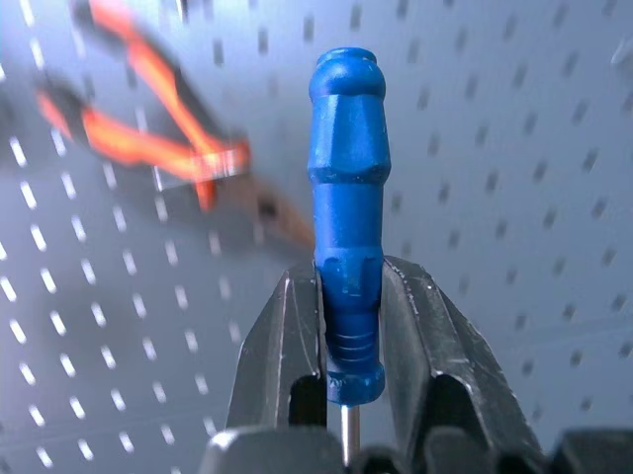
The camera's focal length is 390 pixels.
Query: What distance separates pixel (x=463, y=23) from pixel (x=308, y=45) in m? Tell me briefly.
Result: A straight line from pixel (x=463, y=23) to pixel (x=308, y=45) would be 0.083 m long.
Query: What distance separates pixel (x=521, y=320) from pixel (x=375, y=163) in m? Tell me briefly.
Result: A straight line from pixel (x=521, y=320) to pixel (x=375, y=163) would be 0.189 m long.
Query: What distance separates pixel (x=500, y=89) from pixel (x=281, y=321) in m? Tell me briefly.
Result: A straight line from pixel (x=500, y=89) to pixel (x=281, y=321) would be 0.197 m long.
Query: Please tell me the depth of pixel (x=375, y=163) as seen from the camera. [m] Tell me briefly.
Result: The distance between the lens and pixel (x=375, y=163) is 0.092 m.
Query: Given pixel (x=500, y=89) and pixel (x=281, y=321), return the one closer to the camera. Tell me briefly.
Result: Of pixel (x=500, y=89) and pixel (x=281, y=321), the camera is closer to pixel (x=281, y=321).
